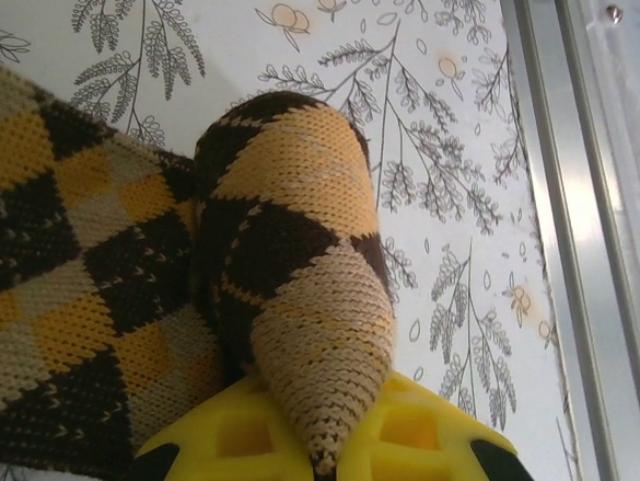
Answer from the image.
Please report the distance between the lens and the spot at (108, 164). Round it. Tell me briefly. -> Maybe 10cm.
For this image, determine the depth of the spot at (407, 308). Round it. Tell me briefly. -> Around 14cm.
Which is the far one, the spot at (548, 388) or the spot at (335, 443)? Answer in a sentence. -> The spot at (548, 388) is more distant.
